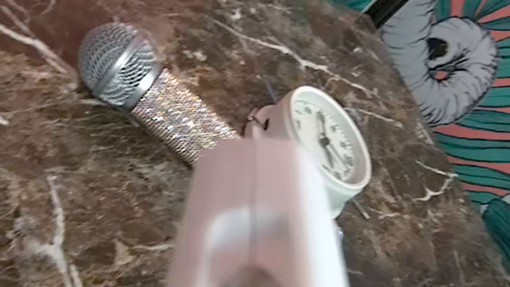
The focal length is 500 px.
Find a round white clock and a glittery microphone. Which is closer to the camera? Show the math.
Round white clock: pixel (306, 119), depth ≈ 44.8 cm
Glittery microphone: pixel (127, 78), depth ≈ 33.0 cm
Compare the depths: 33.0 < 44.8
Closer to the camera: glittery microphone
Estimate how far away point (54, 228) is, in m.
0.287
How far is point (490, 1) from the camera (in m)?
0.800
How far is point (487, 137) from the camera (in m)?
0.805
